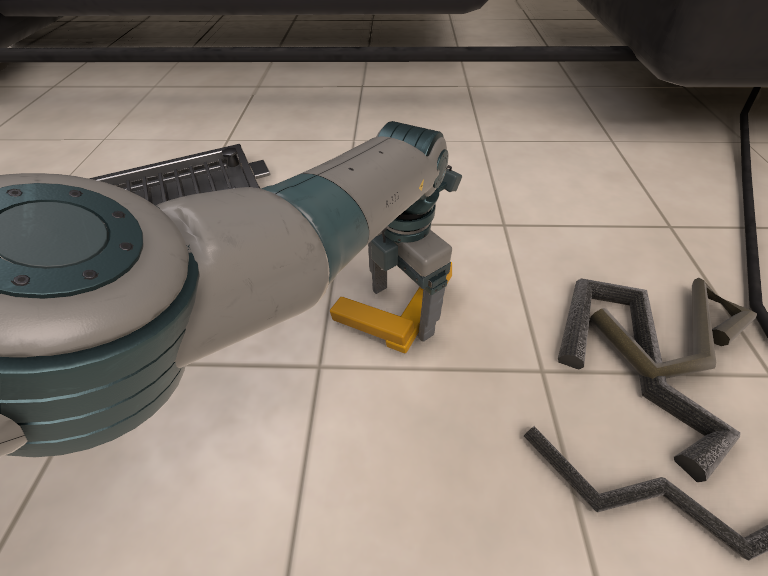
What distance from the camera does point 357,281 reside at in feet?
2.227

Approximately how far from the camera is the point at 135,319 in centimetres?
14.5

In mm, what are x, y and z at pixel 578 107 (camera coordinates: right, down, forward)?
(539, -501, 1091)

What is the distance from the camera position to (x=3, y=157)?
0.955 m

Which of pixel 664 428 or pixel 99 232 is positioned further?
pixel 664 428

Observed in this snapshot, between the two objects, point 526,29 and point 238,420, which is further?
point 526,29

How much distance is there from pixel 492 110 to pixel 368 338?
2.664 ft

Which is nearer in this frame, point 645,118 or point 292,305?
point 292,305

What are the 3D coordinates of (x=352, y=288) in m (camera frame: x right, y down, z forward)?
(-0.054, 0.001, 0.669)

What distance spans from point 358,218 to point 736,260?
0.773 meters

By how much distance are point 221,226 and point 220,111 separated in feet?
3.561

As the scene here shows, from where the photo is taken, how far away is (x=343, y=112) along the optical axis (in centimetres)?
108.8

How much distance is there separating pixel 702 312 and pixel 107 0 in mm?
1545

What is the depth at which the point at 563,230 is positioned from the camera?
2.489 feet

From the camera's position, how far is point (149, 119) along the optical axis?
107.4 centimetres

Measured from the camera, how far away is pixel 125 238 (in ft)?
0.516

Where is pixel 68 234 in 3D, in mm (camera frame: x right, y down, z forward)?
(-118, -20, 147)

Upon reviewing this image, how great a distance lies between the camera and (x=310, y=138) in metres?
0.998

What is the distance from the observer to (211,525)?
44.2 cm

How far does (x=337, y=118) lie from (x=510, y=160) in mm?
474

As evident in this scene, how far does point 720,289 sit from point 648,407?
29.3 cm

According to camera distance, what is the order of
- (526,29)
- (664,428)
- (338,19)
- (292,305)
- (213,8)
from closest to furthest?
(292,305) → (664,428) → (213,8) → (526,29) → (338,19)

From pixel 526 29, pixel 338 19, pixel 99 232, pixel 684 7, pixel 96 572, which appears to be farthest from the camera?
pixel 338 19
